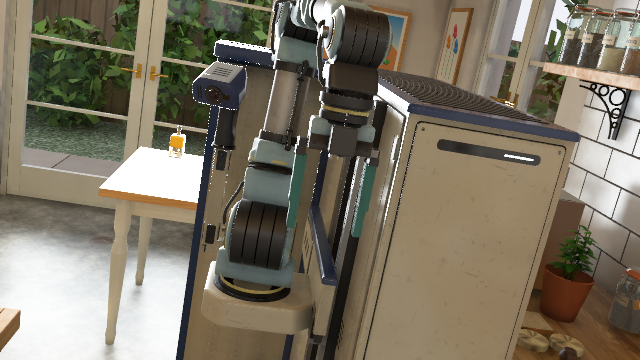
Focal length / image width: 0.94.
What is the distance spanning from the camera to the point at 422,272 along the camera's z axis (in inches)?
35.75

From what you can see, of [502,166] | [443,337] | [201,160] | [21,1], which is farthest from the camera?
[21,1]

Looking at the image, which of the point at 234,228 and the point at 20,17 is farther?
the point at 20,17

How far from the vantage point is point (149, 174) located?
2745 millimetres

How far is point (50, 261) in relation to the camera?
338.4 centimetres

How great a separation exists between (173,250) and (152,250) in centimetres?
13.2

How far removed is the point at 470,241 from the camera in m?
0.90

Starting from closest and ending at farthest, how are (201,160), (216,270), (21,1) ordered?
(216,270) < (201,160) < (21,1)

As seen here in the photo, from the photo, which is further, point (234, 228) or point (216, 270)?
point (216, 270)

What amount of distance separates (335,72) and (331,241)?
508mm

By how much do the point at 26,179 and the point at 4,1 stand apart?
3.924ft

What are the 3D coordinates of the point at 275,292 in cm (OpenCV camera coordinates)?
(-8.1, 20.5, 109.8)

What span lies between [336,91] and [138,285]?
111.41 inches

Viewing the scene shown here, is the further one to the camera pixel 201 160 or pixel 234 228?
pixel 201 160

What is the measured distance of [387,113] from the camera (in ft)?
3.19

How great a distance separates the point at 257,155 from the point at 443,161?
35.2cm

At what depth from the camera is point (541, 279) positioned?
174.0cm

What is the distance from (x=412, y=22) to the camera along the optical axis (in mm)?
4078

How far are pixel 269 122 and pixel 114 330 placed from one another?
197.1cm

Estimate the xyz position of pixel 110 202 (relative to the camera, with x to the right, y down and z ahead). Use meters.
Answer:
(-1.498, 0.161, 4.308)

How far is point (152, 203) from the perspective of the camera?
2.47m

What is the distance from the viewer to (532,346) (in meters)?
1.39

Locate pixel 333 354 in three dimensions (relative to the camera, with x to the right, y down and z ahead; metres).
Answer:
(0.024, 0.315, 1.086)
